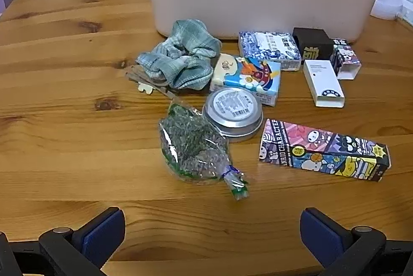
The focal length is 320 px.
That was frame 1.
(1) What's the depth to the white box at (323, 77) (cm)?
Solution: 30.9 cm.
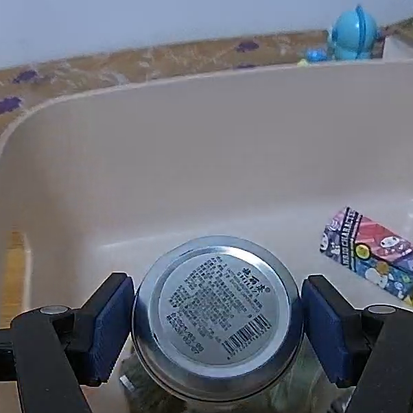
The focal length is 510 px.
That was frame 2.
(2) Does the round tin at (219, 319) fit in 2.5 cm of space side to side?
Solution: No.
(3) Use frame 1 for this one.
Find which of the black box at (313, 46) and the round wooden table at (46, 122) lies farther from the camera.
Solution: The black box, I'd say.
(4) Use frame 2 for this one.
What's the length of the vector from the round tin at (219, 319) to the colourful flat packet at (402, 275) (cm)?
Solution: I get 19.9 cm.
